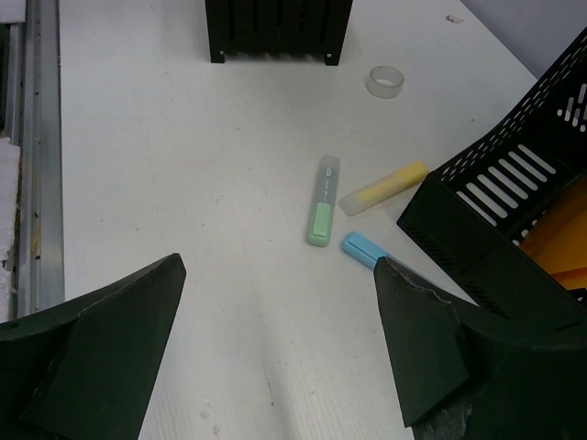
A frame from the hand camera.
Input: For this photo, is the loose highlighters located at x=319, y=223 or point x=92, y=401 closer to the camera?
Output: point x=92, y=401
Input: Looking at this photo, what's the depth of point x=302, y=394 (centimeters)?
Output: 30.1 cm
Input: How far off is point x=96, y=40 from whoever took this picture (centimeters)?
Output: 51.4 cm
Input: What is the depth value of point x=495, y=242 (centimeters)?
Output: 30.9 cm
